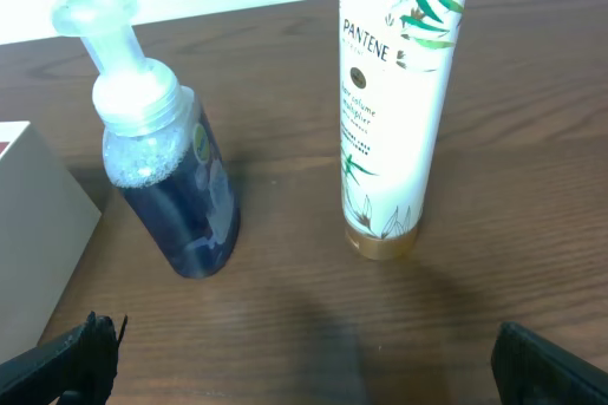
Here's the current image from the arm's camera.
Q1. Which vertical direction in image space increases the gripper's clearance from the foam pump bottle?
A1. Down.

Q2. Give the horizontal direction the foam pump bottle has to move in to be centred in the image.
A2. Right.

Q3. With fingertips that can travel 19 centimetres in a straight line, would the gripper manage to reach the white Pantene tube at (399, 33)?
A3. Yes.

Q4. Does moving the gripper forward 5.6 centimetres result in the fingertips passing the foam pump bottle?
A4. No.

